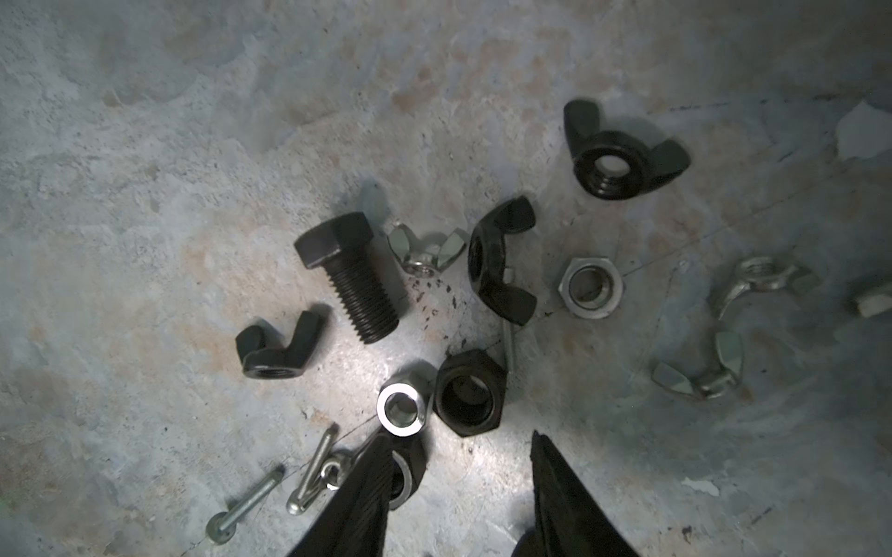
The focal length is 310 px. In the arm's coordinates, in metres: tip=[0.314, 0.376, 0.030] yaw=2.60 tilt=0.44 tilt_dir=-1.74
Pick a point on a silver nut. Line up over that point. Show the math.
Silver nut: pixel (590, 288)
Going straight down, the gripper lands at: (457, 431)
Gap right in the image ≈ 0.044 m
Gap up in the image ≈ 0.046 m
Image right, in the arm's axes = (cos(yaw), sin(yaw)) = (cos(2.60), sin(2.60)) = (-0.857, 0.516)
Image up, in the arm's axes = (-sin(yaw), cos(yaw)) = (-0.516, -0.857)
Move = gap right × image right + gap up × image up = 0.044 × (-0.857, 0.516) + 0.046 × (-0.516, -0.857) = (-0.061, -0.017) m
Goal = tip + move = (0.314, 0.376) + (-0.061, -0.017) = (0.253, 0.359) m
Length of the move = √((-0.061)² + (-0.017)²) = 0.063 m
Lined up before moving (within 0.02 m)? 0.063 ≥ 0.02, so no
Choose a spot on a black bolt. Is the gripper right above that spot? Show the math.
Black bolt: pixel (330, 246)
Going straight down, the gripper lands at: (457, 431)
Gap right in the image ≈ -0.038 m
Gap up in the image ≈ 0.059 m
Image right, in the arm's axes = (cos(yaw), sin(yaw)) = (cos(2.60), sin(2.60)) = (-0.857, 0.516)
Image up, in the arm's axes = (-sin(yaw), cos(yaw)) = (-0.516, -0.857)
Move = gap right × image right + gap up × image up = -0.038 × (-0.857, 0.516) + 0.059 × (-0.516, -0.857) = (0.002, -0.070) m
Goal = tip + move = (0.314, 0.376) + (0.002, -0.070) = (0.316, 0.306) m
Length of the move = √(0.002² + (-0.070)²) = 0.070 m
Lined up (within 0.02 m)? 0.070 ≥ 0.02, so no
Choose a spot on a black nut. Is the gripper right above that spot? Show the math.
Black nut: pixel (472, 379)
Going straight down, the gripper lands at: (457, 431)
Gap right in the image ≈ 0.004 m
Gap up in the image ≈ 0.015 m
Image right, in the arm's axes = (cos(yaw), sin(yaw)) = (cos(2.60), sin(2.60)) = (-0.857, 0.516)
Image up, in the arm's axes = (-sin(yaw), cos(yaw)) = (-0.516, -0.857)
Move = gap right × image right + gap up × image up = 0.004 × (-0.857, 0.516) + 0.015 × (-0.516, -0.857) = (-0.011, -0.011) m
Goal = tip + move = (0.314, 0.376) + (-0.011, -0.011) = (0.303, 0.365) m
Length of the move = √((-0.011)² + (-0.011)²) = 0.016 m
Lined up (within 0.02 m)? 0.016 < 0.02, so yes
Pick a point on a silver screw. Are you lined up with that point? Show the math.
Silver screw: pixel (221, 525)
Going straight down, the gripper lands at: (457, 431)
Gap right in the image ≈ -0.101 m
Gap up in the image ≈ -0.051 m
Image right, in the arm's axes = (cos(yaw), sin(yaw)) = (cos(2.60), sin(2.60)) = (-0.857, 0.516)
Image up, in the arm's axes = (-sin(yaw), cos(yaw)) = (-0.516, -0.857)
Move = gap right × image right + gap up × image up = -0.101 × (-0.857, 0.516) + (-0.051) × (-0.516, -0.857) = (0.113, -0.008) m
Goal = tip + move = (0.314, 0.376) + (0.113, -0.008) = (0.427, 0.368) m
Length of the move = √(0.113² + (-0.008)²) = 0.113 m
Lined up (within 0.02 m)? 0.113 ≥ 0.02, so no
